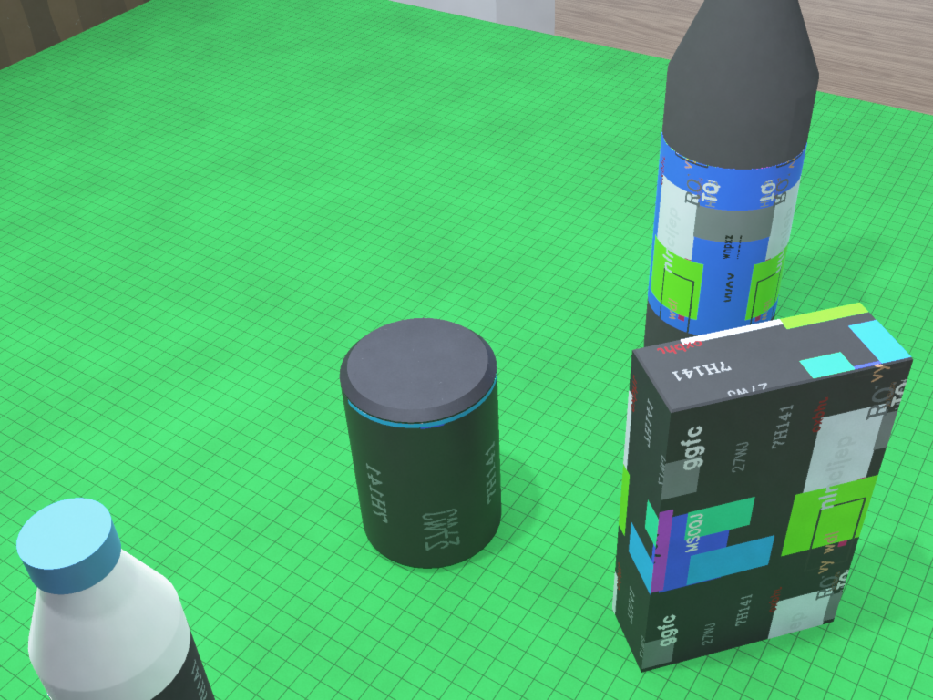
[request] Compared with the box at <749, 478>, is the bottle at <103, 613> closer to the camera?
(A) No
(B) Yes
[reply] (B)
[request] depth of pixel <630, 439>
(A) 0.913 m
(B) 0.422 m
[reply] (B)
[request] Looking at this photo, what's the depth of the can at <425, 440>?
(A) 0.282 m
(B) 0.465 m
[reply] (B)
